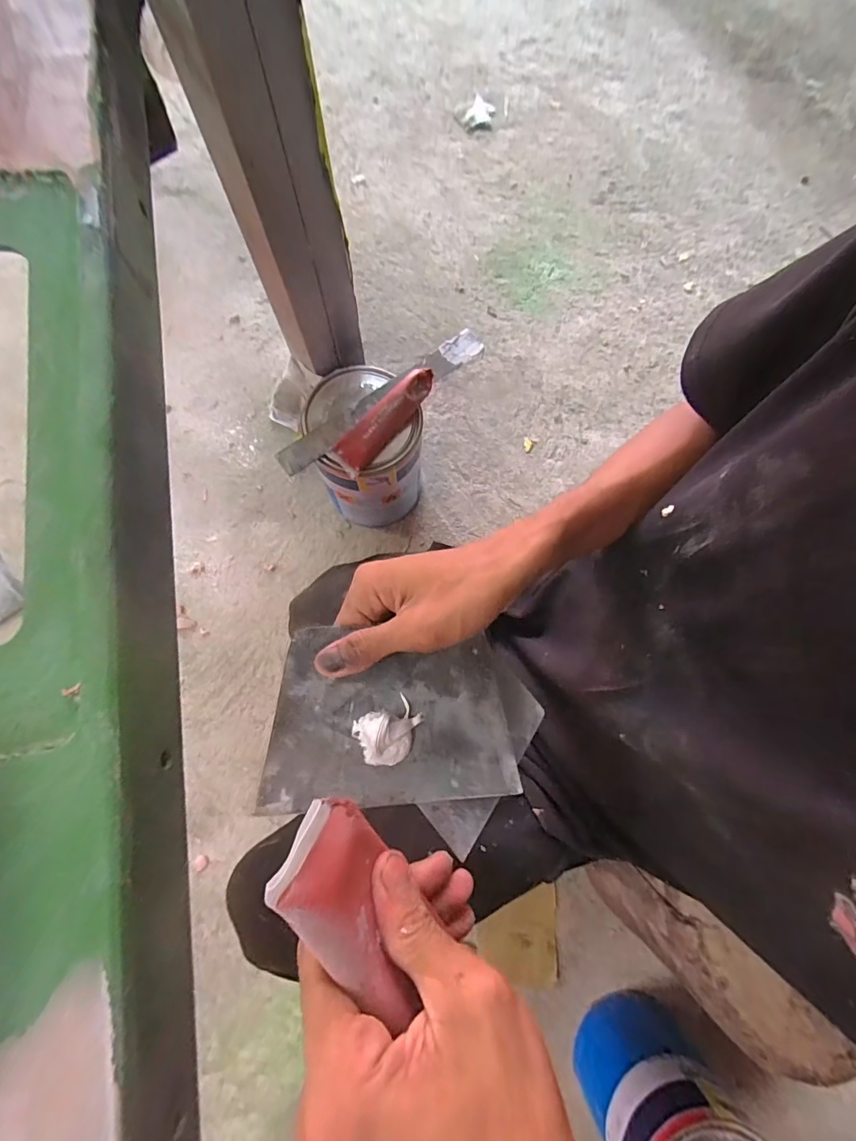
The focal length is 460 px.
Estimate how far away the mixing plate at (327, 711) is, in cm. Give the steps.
Endpoints: (259, 782), (520, 780)
True span: about 14.7 cm
Span in pixels = sqrt((520 - 259)^2 + (782 - 780)^2) = 261 px
Distance = focal length * true span / span in pixels = 460 * 14.7 / 261 = 25.9 cm
